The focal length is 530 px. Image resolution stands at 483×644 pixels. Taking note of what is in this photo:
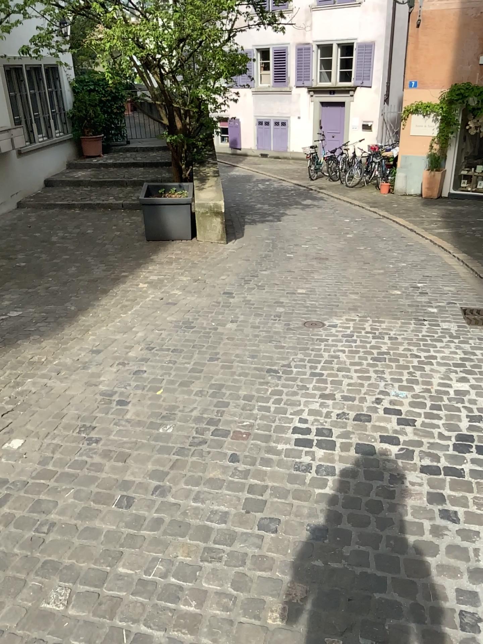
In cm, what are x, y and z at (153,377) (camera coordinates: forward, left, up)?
(347, 57, -41)

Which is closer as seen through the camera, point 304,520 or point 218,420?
point 304,520

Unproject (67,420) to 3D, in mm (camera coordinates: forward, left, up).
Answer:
(2977, 961, -586)

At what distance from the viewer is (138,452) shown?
8.77 ft

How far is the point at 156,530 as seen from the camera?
216 centimetres

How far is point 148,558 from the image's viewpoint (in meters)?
2.02

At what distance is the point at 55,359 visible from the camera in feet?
12.3

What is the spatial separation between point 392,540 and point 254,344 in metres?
2.05

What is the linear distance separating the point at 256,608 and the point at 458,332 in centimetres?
291

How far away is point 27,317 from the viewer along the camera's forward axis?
459 centimetres

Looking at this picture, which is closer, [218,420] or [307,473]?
[307,473]

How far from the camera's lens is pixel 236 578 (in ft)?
6.30

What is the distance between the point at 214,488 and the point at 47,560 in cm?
73

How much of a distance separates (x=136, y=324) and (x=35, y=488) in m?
2.08

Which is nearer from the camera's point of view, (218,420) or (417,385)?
(218,420)

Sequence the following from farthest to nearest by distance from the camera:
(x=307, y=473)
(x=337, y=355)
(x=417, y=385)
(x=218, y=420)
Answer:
(x=337, y=355) > (x=417, y=385) > (x=218, y=420) > (x=307, y=473)

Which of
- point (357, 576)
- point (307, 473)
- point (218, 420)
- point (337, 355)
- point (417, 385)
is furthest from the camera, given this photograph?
point (337, 355)

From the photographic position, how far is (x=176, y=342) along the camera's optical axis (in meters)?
4.02

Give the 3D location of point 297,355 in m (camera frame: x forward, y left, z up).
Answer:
(3.76, -0.40, -0.28)

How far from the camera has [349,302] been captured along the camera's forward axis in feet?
15.9

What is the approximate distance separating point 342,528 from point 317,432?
70 cm

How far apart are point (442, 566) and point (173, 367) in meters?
2.12

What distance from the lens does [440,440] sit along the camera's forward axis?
269 centimetres
